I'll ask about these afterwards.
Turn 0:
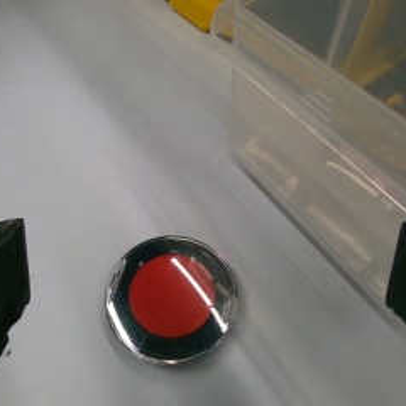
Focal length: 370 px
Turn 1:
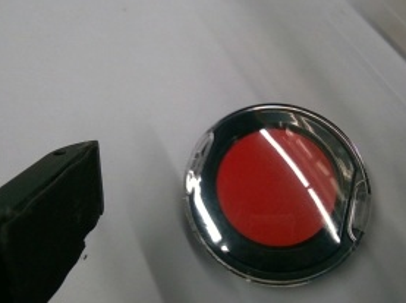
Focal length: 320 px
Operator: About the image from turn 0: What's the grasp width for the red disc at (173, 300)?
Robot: approximately 40 millimetres
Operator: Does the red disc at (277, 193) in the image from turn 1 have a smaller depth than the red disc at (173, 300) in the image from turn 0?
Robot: yep
